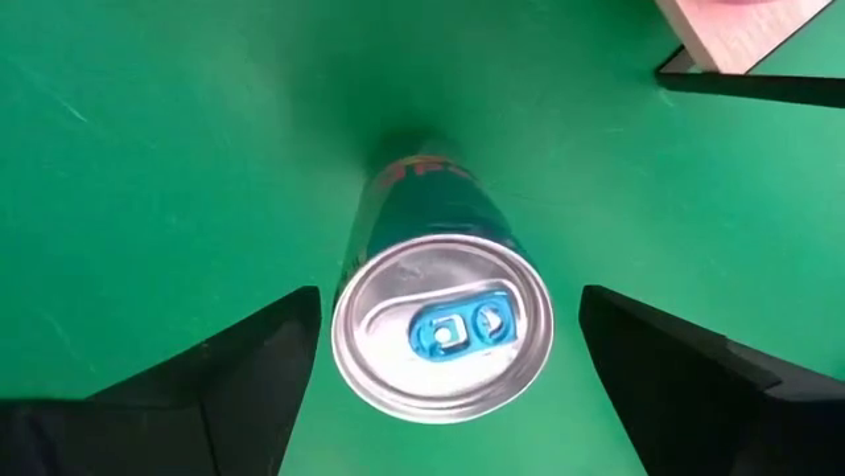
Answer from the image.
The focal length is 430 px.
sideways move to the tall blue-and-silver can @ x=442, y=331 - 0.2 inches left
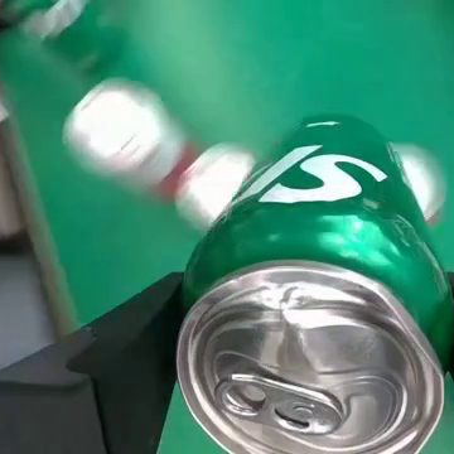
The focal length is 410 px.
sideways move to the green aluminium drink can @ x=313, y=273 - 0.2 inches left
